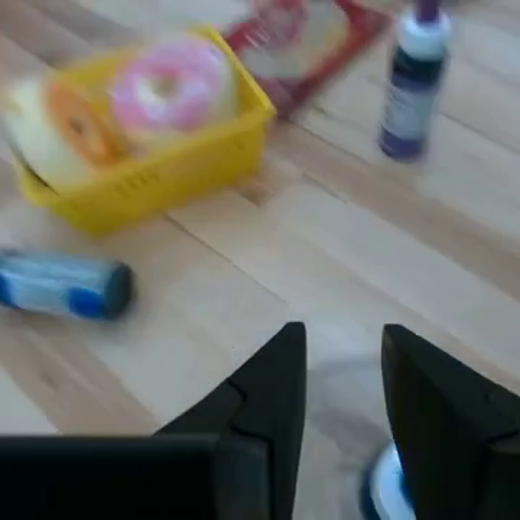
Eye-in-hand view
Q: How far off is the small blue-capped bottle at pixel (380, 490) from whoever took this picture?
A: 21 cm, roughly.
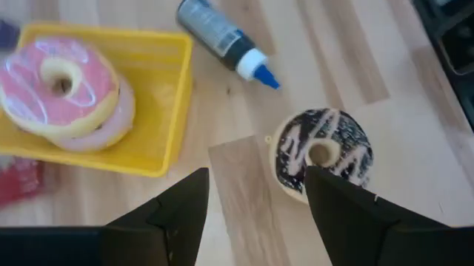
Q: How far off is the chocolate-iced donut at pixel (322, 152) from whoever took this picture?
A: 20 cm, roughly.
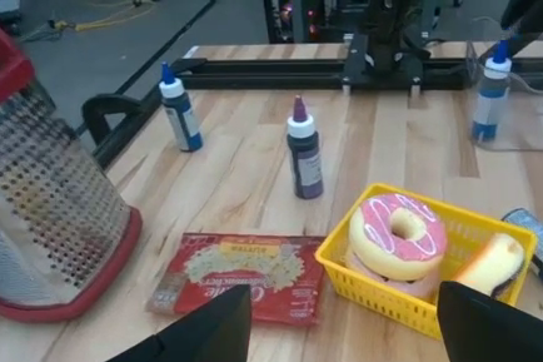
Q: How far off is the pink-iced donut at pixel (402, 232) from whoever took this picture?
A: 35 cm, roughly.
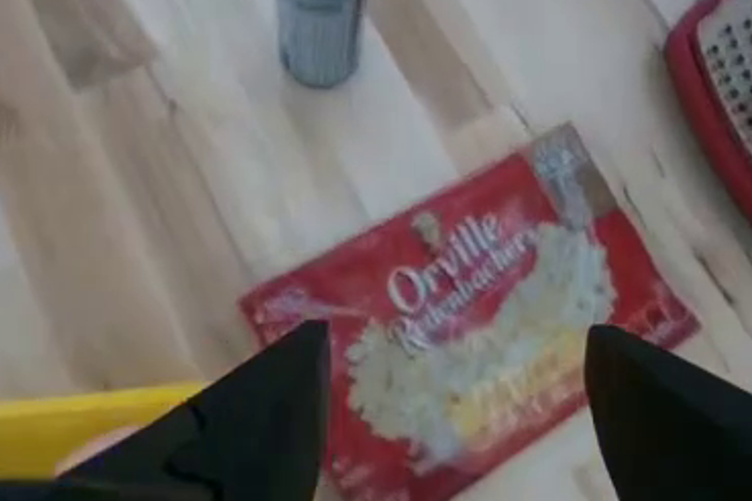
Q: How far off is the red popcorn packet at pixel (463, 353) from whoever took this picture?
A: 26 cm, roughly.
